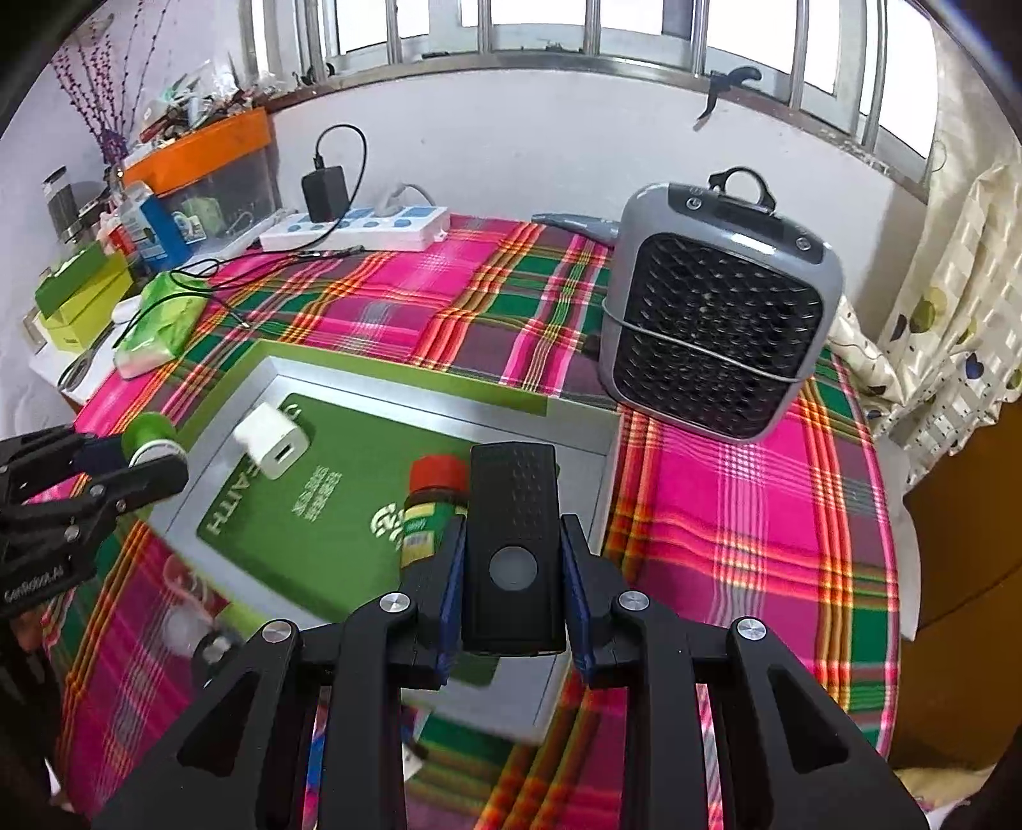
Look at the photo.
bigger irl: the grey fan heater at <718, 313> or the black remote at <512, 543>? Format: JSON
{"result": "grey fan heater"}
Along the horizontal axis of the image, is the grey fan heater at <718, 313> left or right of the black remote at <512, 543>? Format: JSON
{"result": "right"}
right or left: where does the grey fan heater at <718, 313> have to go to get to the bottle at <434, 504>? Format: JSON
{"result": "left"}
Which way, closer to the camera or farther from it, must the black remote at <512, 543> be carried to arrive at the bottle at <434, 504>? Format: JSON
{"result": "farther"}
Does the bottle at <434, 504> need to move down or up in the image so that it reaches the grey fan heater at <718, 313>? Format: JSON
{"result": "up"}
